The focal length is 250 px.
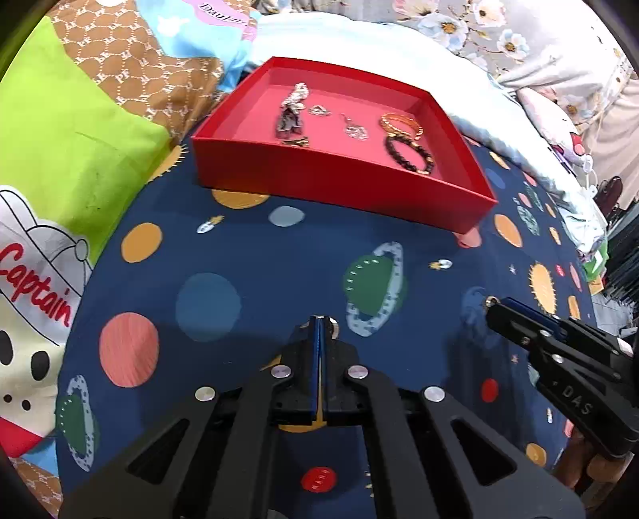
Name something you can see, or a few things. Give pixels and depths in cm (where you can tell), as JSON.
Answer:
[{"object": "silver pendant", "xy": [355, 130], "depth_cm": 25.4}, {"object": "green cushion", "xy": [60, 139]}, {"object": "gold bangle", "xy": [401, 121]}, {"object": "red tray", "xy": [319, 175], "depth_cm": 16.3}, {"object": "pearl chain", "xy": [293, 106]}, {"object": "black bead bracelet", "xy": [409, 153]}]

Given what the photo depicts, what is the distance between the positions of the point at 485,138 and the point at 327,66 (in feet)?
0.963

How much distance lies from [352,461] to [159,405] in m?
0.114

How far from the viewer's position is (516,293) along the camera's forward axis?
0.605 ft

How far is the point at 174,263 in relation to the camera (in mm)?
142

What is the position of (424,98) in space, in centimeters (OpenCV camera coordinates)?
(15.8, -24.3, 28.5)

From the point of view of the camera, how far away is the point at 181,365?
0.114 metres

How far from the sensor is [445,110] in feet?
0.994

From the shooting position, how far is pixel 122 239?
5.60 inches

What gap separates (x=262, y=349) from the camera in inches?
5.08

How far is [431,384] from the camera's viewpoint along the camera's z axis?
0.442 feet

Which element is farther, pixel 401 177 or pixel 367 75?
pixel 367 75

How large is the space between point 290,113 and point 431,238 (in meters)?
0.193

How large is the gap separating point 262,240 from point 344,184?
0.069 metres

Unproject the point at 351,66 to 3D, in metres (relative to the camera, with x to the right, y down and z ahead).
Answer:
(0.049, -0.300, 0.292)

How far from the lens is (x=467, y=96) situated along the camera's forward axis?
0.402 meters

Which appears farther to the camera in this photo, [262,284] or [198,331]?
[262,284]

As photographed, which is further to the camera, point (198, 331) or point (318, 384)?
point (198, 331)
